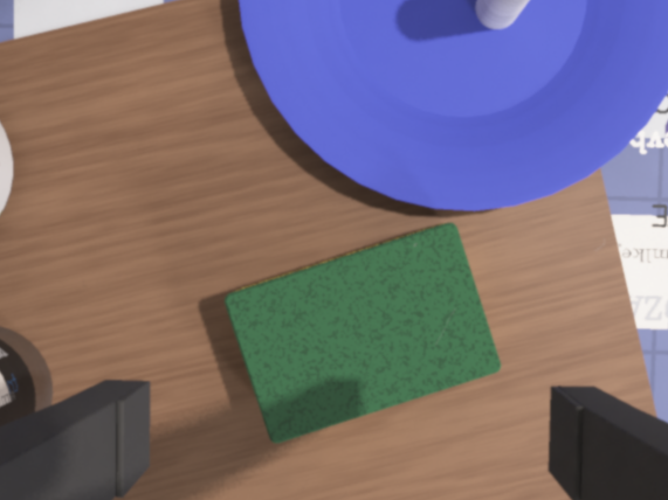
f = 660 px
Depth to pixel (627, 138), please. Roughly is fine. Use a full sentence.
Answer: Along the camera's viewing axis, pixel (627, 138) is 26 cm out.
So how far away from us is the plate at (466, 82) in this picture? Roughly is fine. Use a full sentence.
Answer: In camera coordinates, the plate at (466, 82) has a depth of 27 cm.
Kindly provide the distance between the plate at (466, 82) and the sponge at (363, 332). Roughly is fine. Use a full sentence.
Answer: The plate at (466, 82) and the sponge at (363, 332) sit about 11 cm from each other.
